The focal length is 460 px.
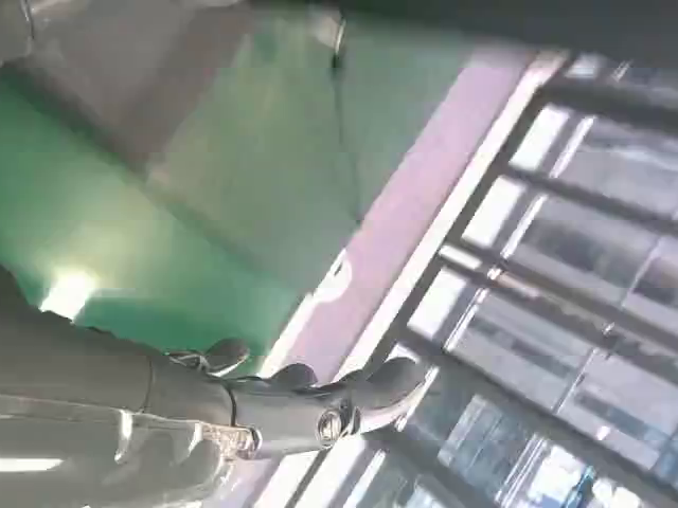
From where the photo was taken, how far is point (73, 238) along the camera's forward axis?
32.5 centimetres

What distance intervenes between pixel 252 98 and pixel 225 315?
267 mm

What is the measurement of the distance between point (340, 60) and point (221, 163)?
16.9 centimetres

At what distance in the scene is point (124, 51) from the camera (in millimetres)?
283

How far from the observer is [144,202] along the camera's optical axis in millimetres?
362

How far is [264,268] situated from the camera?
55.7 centimetres

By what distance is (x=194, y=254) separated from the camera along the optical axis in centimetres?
44.3

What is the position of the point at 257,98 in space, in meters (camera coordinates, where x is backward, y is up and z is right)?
(-0.401, 0.137, -0.072)

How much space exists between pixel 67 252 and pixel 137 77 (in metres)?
0.139

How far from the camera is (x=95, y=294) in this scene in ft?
1.210

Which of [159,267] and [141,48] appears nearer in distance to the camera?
[141,48]

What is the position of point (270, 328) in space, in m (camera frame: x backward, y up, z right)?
(-0.648, -0.107, -0.099)

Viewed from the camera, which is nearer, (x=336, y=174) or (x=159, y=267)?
(x=159, y=267)

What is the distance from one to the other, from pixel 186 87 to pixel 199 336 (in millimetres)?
294

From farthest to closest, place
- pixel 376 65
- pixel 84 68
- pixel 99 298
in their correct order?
1. pixel 376 65
2. pixel 99 298
3. pixel 84 68

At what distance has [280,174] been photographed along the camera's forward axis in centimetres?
48.5

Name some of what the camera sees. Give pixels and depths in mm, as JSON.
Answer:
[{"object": "green conveyor", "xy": [70, 291], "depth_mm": 346}]

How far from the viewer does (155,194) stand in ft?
1.196
